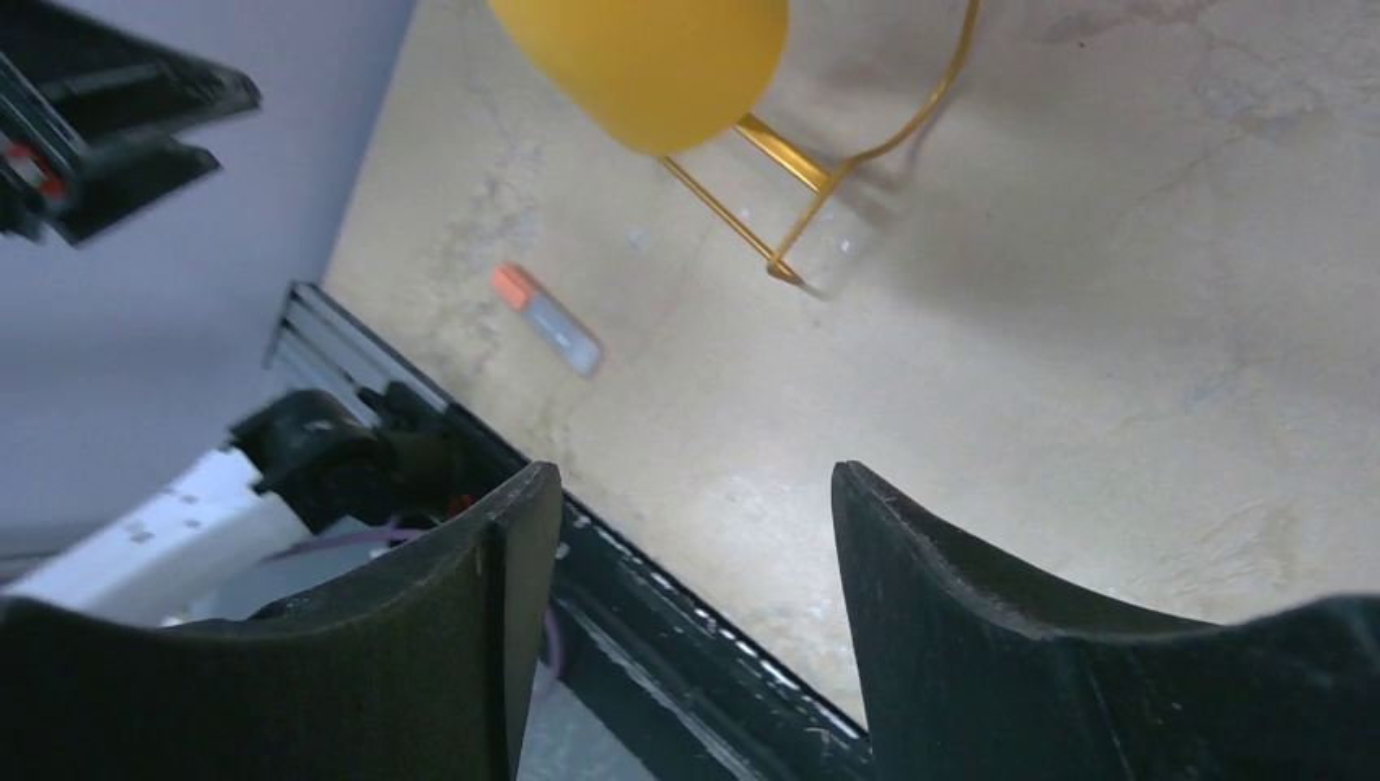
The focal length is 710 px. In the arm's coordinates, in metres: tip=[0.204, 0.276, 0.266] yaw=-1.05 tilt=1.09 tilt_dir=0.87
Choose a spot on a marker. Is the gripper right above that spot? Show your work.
Marker: pixel (524, 296)
Spot straight below the gripper: (970, 469)
Gap right in the picture ≈ -0.300 m
Gap up in the picture ≈ 0.124 m
Picture right, in the arm's axes = (cos(yaw), sin(yaw)) = (cos(-1.05), sin(-1.05)) = (0.498, -0.867)
Picture up, in the arm's axes = (-sin(yaw), cos(yaw)) = (0.867, 0.498)
Move = gap right × picture right + gap up × picture up = -0.300 × (0.498, -0.867) + 0.124 × (0.867, 0.498) = (-0.042, 0.322) m
New position = tip + move = (0.204, 0.276) + (-0.042, 0.322) = (0.162, 0.598) m
Distance to move = √((-0.042)² + 0.322²) = 0.325 m
Lined up (within 0.02 m)? 0.325 ≥ 0.02, so no
